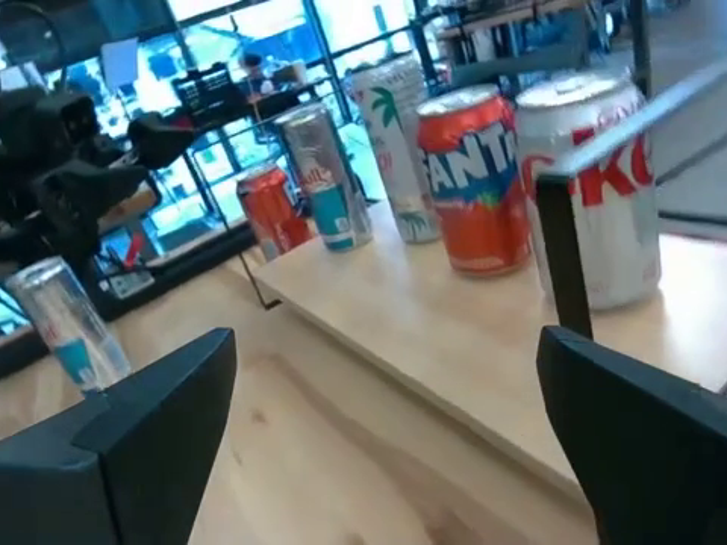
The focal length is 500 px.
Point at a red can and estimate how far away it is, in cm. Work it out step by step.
Pixel: (282, 232)
Edge pixels: (250, 219), (289, 201)
Apparent size = √((289 − 250)² + (219 − 201)²) = 43 px
True size ≈ 5.0 cm
Depth = focal length × true size / apparent size = 500 × 5.0 / 43 = 58.1 cm
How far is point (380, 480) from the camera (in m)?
0.290
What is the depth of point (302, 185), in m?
0.470
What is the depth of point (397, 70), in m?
0.383
